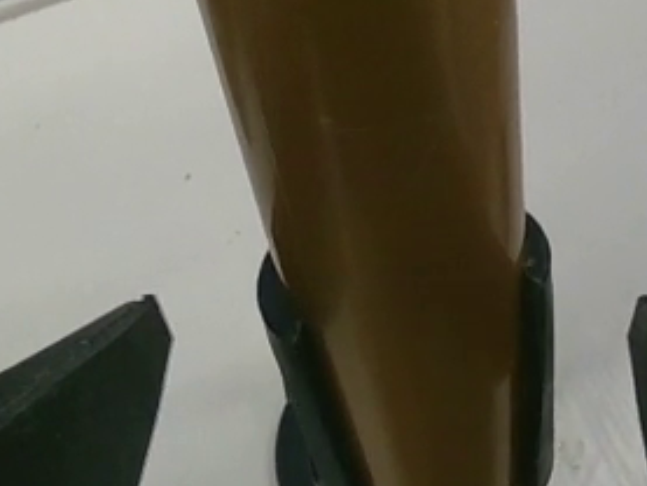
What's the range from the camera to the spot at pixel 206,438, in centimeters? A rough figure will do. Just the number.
43
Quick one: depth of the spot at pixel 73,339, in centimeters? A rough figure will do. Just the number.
13
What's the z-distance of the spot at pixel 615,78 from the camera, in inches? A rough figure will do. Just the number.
19
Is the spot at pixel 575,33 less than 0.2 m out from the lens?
no
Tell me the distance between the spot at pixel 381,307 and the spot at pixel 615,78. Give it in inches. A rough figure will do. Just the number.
17
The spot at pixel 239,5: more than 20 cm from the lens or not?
no
